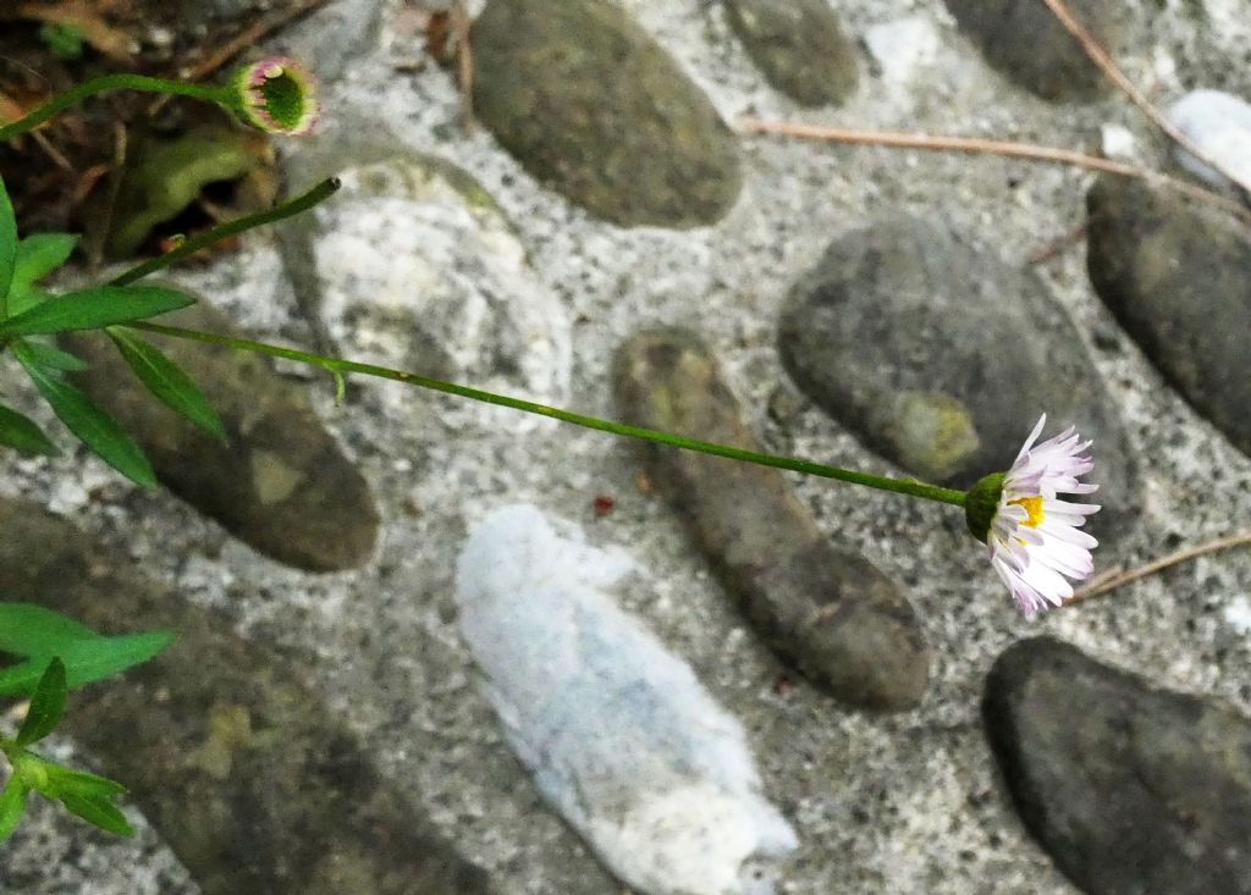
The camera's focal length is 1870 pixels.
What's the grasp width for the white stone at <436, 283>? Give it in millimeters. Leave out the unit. 21
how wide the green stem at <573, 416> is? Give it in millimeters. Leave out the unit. 1
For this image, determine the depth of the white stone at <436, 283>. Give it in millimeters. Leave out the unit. 202
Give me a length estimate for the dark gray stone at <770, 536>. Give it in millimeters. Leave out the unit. 49
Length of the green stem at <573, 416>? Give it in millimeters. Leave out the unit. 69
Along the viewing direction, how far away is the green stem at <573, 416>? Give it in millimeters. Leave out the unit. 155
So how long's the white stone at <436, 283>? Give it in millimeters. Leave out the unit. 32
